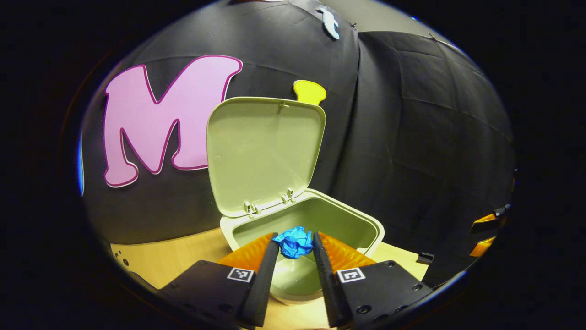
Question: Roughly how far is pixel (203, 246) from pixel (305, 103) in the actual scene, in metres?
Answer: 0.544 m

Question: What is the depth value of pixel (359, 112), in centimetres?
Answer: 65.7 cm

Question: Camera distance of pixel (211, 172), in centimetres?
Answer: 15.3 cm

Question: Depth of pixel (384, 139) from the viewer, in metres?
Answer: 0.614 m

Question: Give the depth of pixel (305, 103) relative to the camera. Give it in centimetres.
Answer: 18.9 cm

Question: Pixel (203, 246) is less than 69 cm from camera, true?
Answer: yes

